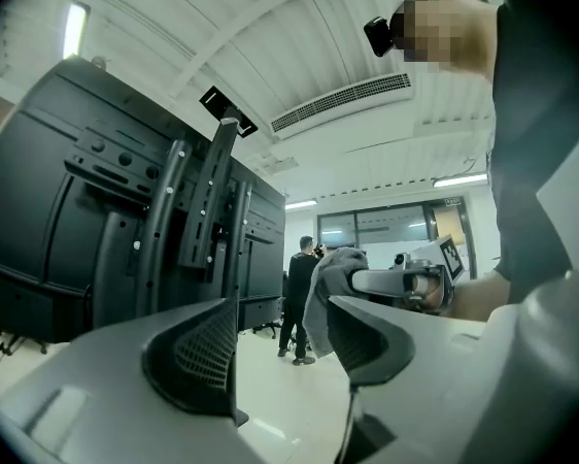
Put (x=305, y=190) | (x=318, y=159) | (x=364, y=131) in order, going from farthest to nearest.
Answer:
(x=305, y=190) > (x=318, y=159) > (x=364, y=131)

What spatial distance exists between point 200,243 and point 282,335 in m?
2.171

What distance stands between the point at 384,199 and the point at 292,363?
360.7 cm

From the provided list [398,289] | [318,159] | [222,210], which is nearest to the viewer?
[398,289]

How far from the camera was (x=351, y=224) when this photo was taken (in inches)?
147.35

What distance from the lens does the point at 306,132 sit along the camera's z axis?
4.836 feet

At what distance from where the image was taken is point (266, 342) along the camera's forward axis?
7.355 ft

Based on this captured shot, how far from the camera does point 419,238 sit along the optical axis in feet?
9.717

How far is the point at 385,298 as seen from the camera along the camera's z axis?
17.0cm

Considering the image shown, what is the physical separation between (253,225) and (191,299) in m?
0.310

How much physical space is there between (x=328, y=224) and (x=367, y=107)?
305.3 cm

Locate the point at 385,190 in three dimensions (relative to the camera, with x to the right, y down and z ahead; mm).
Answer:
(2124, -894, 3070)

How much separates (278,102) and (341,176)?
186.7cm

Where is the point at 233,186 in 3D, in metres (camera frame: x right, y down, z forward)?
(-0.224, -0.183, 0.583)

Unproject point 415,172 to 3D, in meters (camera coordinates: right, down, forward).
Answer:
(2.413, -1.091, 2.405)

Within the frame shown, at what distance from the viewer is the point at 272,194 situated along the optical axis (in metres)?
0.844

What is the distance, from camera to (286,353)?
1.955 meters

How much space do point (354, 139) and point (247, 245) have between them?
5.444ft

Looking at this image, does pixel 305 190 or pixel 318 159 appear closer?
pixel 318 159

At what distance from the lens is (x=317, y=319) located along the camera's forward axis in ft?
0.589

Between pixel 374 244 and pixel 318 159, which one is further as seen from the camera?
pixel 374 244

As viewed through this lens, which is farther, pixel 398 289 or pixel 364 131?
pixel 364 131

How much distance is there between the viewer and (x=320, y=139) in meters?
1.554
